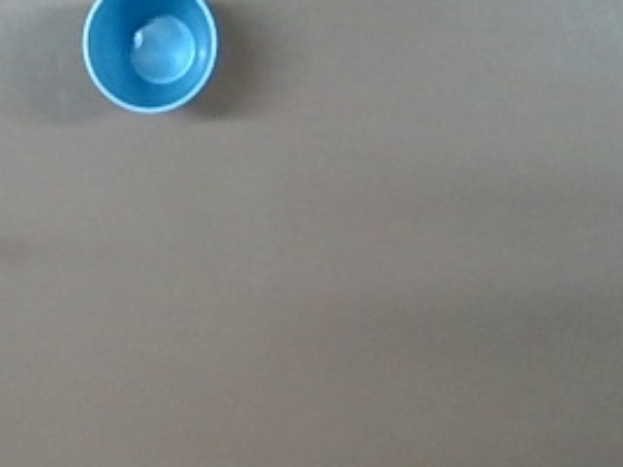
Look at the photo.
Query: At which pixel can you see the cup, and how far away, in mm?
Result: 152,42, 612 mm
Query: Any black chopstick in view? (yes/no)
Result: no
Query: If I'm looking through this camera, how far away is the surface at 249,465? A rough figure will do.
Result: 671 mm
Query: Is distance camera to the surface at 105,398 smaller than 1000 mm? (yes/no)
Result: yes
